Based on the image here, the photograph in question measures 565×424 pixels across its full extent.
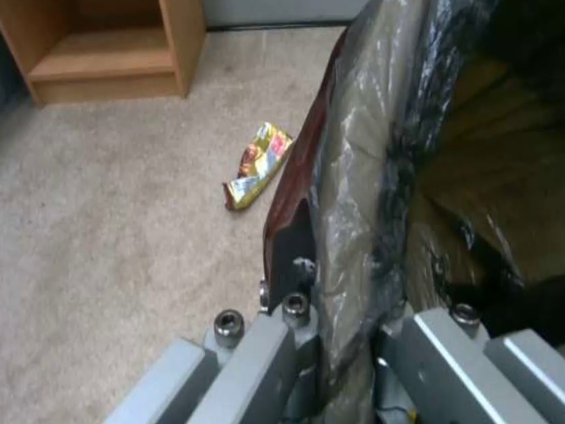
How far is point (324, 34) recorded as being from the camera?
1.023m

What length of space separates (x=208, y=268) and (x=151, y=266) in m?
0.098

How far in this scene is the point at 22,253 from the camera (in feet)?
1.890

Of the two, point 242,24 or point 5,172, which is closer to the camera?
point 5,172

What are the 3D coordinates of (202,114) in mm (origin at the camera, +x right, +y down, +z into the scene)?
(-191, -175, 804)

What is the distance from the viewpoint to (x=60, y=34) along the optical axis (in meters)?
0.912

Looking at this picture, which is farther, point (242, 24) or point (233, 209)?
point (242, 24)

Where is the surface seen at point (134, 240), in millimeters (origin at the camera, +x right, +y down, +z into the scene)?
(-260, 38, 581)

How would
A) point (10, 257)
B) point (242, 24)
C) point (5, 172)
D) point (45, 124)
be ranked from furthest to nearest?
point (242, 24), point (45, 124), point (5, 172), point (10, 257)

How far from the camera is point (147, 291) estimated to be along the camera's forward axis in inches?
20.45

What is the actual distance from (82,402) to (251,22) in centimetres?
91.1

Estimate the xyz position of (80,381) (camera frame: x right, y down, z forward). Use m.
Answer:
(-0.272, 0.171, 0.441)

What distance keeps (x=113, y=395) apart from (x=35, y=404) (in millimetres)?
102

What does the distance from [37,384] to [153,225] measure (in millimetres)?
243

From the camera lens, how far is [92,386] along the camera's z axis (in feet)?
1.433

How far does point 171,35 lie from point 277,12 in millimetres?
394

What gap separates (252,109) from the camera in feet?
2.645

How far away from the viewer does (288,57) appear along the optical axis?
3.123 ft

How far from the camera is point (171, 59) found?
824 millimetres

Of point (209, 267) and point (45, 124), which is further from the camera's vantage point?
point (45, 124)

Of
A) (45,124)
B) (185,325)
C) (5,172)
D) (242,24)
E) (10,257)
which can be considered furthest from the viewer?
(242,24)

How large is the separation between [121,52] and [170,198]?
0.419 metres

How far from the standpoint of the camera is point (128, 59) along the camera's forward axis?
0.835 metres
